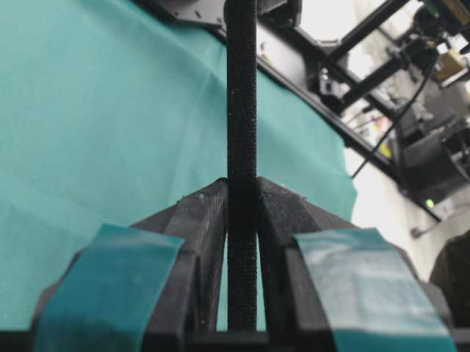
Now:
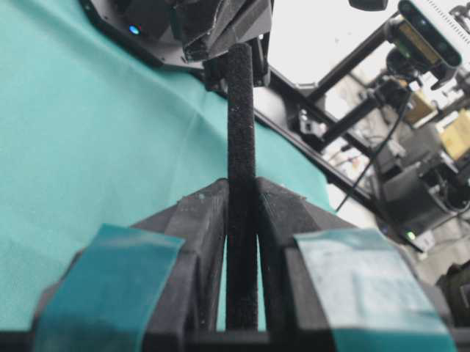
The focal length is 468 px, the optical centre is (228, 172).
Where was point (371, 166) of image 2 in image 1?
[393, 130]
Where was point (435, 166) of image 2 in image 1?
[459, 132]
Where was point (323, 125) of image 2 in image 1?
[344, 85]
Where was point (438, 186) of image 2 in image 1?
[461, 153]
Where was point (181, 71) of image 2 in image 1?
[195, 27]
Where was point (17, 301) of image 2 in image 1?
[18, 268]
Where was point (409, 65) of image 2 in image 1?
[437, 26]
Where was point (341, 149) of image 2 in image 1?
[363, 111]
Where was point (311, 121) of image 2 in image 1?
[332, 81]
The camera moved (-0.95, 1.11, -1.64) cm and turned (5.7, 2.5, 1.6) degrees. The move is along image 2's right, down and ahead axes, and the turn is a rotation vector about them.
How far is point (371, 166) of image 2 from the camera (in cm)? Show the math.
In image 1: (393, 130)
Lens distortion: small
Corrected for the turn = (393, 130) rotated by (-5.7, -2.5, -1.6) degrees = (369, 173)
Shift in y = 173 - 166 = 7 px, too small to triangulate
Estimated depth: about 88.2 cm
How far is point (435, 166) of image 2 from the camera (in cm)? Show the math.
In image 1: (459, 132)
Lens distortion: small
Corrected for the turn = (459, 132) rotated by (-5.7, -2.5, -1.6) degrees = (433, 173)
Shift in y = 173 - 166 = 7 px, too small to triangulate
Estimated depth: about 76.9 cm
